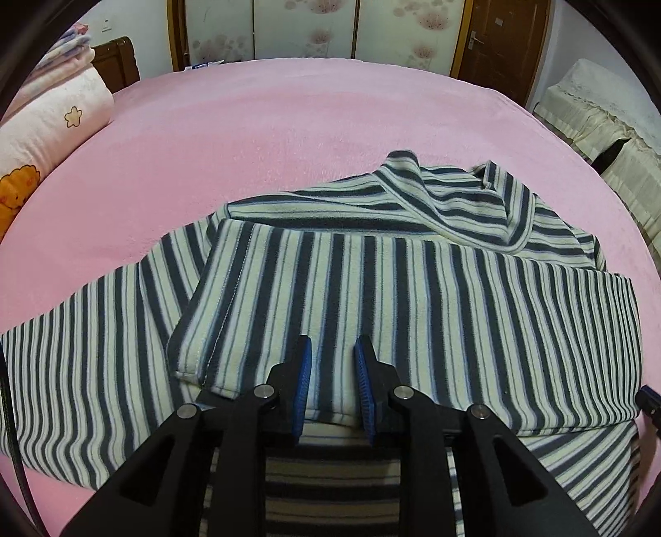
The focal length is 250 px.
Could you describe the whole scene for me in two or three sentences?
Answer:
A striped long-sleeved garment lies partly folded on a pink-covered bed, with a black two-fingered gripper reaching over it. Behind the bed are pale panels with a floral pattern and a closed door. Folded bedding is stacked on the left, and something draped in pale fabric stands on the right.
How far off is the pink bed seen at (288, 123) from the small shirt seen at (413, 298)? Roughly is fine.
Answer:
About 11 inches.
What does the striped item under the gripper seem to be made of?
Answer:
Soft knitted fabric
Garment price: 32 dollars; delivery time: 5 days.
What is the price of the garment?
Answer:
The garment costs 32 dollars.
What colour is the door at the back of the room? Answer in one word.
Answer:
Brown
